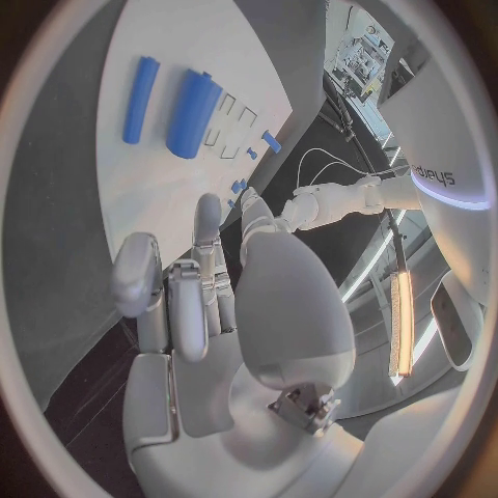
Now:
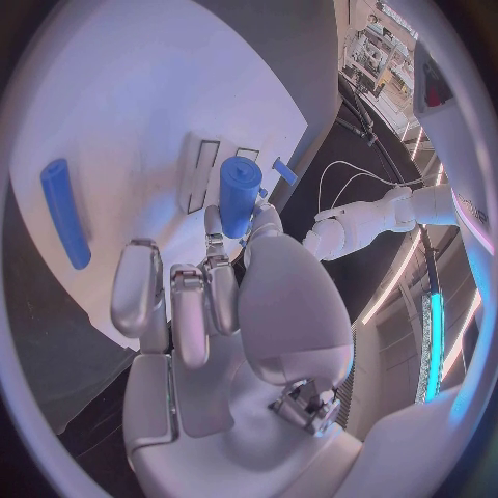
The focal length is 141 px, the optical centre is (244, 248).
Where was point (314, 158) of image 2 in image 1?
[296, 144]
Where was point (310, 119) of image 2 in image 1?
[295, 106]
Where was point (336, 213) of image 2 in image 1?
[312, 190]
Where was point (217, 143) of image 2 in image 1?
[235, 100]
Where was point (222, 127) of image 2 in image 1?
[237, 92]
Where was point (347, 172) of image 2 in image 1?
[324, 159]
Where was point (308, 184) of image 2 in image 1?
[289, 167]
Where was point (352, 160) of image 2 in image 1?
[330, 150]
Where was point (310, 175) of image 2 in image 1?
[291, 160]
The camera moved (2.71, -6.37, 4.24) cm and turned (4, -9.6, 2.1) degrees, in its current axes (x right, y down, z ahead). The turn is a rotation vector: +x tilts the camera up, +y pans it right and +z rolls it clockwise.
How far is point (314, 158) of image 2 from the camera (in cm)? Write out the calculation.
In image 1: (296, 144)
Lens distortion: too large to triangulate
Estimated depth ≈ 59.6 cm
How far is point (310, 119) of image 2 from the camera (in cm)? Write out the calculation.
In image 1: (295, 106)
Lens distortion: too large to triangulate
Estimated depth ≈ 24.4 cm
